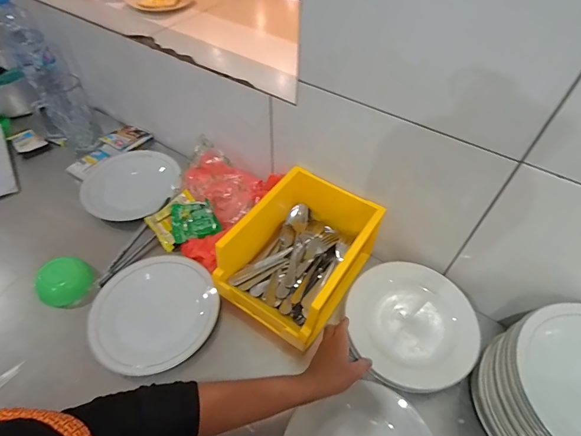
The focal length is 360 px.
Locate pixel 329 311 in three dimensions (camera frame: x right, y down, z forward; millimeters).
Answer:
(74, 175, 665)

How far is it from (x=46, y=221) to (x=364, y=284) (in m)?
0.80

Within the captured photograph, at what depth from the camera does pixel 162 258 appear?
2.340 feet

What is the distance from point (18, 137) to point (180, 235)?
672 mm

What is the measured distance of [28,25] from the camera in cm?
88.9

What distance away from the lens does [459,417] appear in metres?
0.57

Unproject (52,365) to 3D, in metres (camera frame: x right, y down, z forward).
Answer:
(-0.405, 0.251, 0.605)

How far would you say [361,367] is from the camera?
498mm

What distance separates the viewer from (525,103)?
417mm

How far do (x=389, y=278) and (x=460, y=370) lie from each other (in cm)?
18.2

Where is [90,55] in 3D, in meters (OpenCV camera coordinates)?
(-0.559, -0.455, 0.993)

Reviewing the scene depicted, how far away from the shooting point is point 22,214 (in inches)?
34.57

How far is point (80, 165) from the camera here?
90.0cm

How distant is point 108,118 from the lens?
1041 millimetres

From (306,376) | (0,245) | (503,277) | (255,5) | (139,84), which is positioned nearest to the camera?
(306,376)

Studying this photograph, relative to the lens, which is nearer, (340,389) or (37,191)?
(340,389)

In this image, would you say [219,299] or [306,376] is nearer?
[306,376]

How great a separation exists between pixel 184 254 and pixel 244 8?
96.1cm

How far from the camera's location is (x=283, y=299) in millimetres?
645

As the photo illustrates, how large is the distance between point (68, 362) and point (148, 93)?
77.4 centimetres

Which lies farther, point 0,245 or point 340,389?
point 0,245

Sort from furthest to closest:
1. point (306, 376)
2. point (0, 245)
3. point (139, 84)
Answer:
point (139, 84), point (0, 245), point (306, 376)
